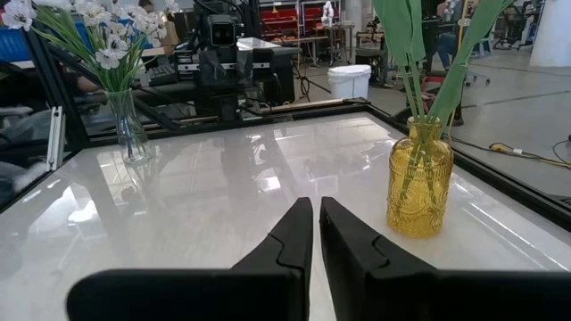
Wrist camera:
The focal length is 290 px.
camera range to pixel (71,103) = 64 cm
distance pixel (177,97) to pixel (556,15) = 541 cm
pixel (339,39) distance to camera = 475 cm
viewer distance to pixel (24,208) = 45 cm
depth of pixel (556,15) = 401 cm
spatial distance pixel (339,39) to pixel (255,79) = 466 cm
